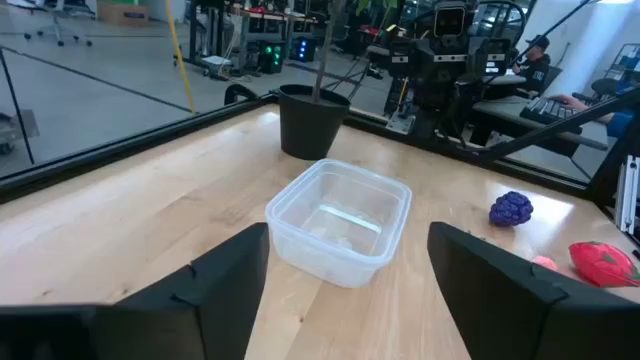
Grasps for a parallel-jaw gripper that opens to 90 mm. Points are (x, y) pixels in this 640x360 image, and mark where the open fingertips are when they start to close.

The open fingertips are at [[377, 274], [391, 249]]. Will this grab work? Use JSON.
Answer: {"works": false, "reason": "too_narrow"}

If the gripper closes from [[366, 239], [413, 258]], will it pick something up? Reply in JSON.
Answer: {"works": true}

